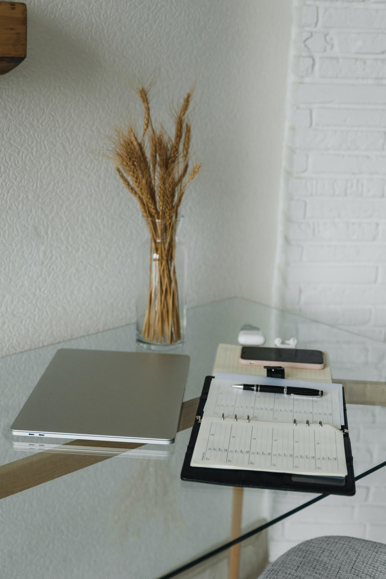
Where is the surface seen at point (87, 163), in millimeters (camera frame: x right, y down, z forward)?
(-205, -244, 1219)

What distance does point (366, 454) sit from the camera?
833mm

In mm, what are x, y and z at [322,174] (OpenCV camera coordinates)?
(296, -262, 1422)

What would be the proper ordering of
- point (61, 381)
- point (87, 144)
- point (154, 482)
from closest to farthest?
point (154, 482) → point (61, 381) → point (87, 144)

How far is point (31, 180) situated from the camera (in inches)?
45.6

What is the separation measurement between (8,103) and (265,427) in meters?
0.71

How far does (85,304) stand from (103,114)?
0.38 m

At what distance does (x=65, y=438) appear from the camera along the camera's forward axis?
845mm

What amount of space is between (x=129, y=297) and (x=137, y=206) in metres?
0.20

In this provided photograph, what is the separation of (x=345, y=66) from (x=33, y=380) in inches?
36.6

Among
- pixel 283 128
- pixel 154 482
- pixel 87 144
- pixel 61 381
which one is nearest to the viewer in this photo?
pixel 154 482

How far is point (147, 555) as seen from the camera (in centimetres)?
65

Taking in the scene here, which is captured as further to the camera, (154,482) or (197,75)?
(197,75)

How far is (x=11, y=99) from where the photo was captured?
1095 millimetres

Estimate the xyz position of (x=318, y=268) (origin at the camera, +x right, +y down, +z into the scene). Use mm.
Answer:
(295, -48, 1475)

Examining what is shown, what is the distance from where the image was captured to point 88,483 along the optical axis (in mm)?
769

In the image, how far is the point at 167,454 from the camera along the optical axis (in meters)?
0.82

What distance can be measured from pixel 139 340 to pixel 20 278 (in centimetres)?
25

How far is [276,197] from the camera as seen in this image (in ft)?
4.92

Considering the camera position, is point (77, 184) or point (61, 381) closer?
point (61, 381)

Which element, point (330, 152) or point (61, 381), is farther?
point (330, 152)

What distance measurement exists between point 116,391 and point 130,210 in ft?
1.52

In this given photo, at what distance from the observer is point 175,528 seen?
691 millimetres
